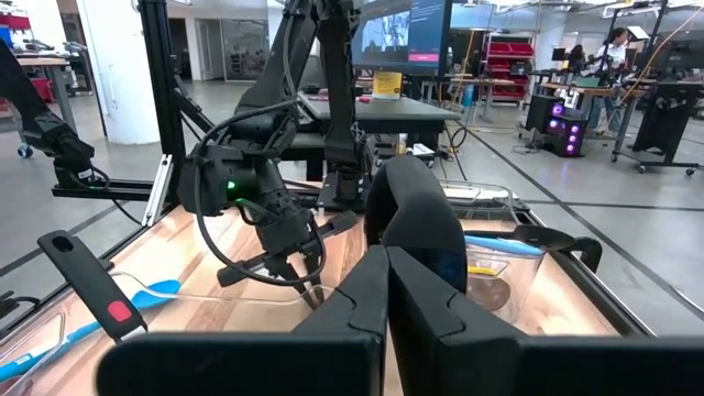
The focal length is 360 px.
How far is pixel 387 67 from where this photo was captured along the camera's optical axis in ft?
3.776

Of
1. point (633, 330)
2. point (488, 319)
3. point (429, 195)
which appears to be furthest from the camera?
point (633, 330)

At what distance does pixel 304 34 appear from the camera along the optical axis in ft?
1.520

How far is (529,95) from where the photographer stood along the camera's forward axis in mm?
5197

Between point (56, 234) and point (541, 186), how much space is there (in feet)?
12.839

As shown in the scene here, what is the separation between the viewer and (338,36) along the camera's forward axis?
561mm

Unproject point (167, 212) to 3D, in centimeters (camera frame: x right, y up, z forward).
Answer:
(-37.3, -2.7, 72.0)

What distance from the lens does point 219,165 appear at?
0.376 m

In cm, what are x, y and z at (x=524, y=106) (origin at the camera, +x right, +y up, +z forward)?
(263.2, 143.0, 545.1)

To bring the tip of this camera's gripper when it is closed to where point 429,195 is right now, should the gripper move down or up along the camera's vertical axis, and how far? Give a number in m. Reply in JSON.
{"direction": "up", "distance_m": 0.021}

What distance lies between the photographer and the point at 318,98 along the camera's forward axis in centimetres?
136.1

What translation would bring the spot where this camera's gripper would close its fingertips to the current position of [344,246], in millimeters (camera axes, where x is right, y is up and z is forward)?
(-24, -64, 514)

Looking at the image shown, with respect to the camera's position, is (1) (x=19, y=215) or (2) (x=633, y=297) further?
(1) (x=19, y=215)

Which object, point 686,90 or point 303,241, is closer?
point 303,241

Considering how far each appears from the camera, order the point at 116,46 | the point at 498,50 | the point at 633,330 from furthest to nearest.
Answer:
the point at 498,50 > the point at 116,46 > the point at 633,330

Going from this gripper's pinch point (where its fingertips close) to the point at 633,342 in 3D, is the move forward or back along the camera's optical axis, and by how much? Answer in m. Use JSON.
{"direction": "back", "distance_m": 0.075}

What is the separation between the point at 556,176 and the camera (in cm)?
388.6

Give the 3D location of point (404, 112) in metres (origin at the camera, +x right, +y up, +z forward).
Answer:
(0.167, 0.278, 1.148)

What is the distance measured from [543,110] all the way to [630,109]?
961 mm

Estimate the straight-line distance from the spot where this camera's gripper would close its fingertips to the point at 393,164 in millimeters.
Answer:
156

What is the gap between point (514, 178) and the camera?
147.76 inches

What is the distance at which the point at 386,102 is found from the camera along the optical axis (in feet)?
4.357

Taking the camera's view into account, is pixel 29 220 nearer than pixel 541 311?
No

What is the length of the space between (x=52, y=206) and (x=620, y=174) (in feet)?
17.873

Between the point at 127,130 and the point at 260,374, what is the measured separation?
15.206ft

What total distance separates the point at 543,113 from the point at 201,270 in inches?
208.46

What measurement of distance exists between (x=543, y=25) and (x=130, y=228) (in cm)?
584.7
